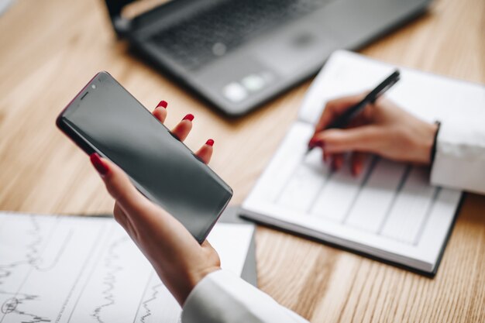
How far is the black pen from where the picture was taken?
0.699m.

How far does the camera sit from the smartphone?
0.599m.

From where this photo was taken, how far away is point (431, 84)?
0.774m.

